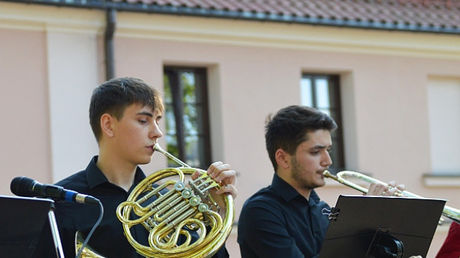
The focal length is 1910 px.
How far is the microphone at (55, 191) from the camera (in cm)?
750.4
